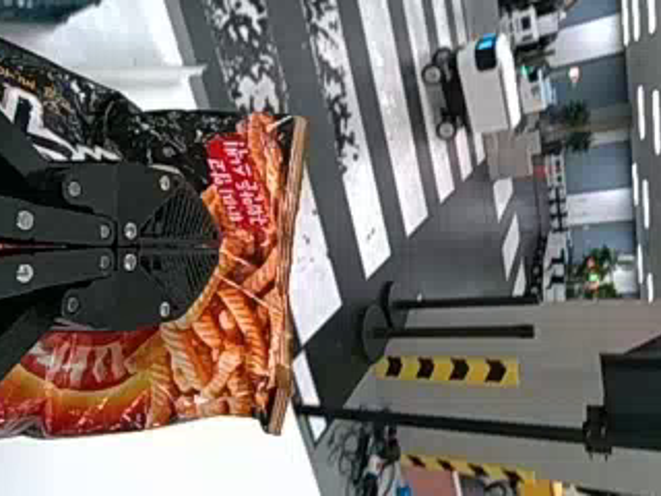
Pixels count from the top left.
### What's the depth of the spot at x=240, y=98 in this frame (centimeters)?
177.6

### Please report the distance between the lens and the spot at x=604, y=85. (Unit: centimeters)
1207.5

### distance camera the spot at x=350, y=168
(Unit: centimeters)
251.4

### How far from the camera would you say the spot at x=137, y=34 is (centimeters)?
50.3

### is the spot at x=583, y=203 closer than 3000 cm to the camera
yes

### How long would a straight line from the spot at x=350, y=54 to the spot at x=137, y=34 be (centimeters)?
233.0

